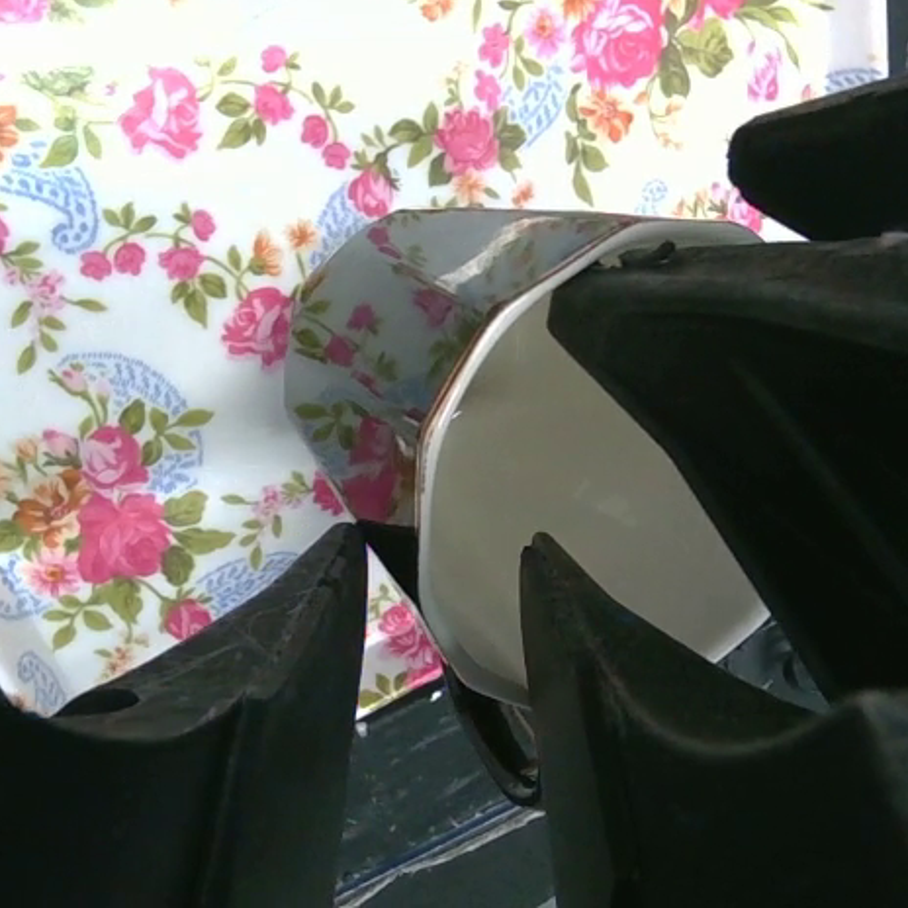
forward fingertip travel left to the floral tray at pixel x=28, y=173 (centimetres) ... 8.0
hand lateral shift for the floral tray at pixel x=28, y=173 (centimetres) ... left 9.0
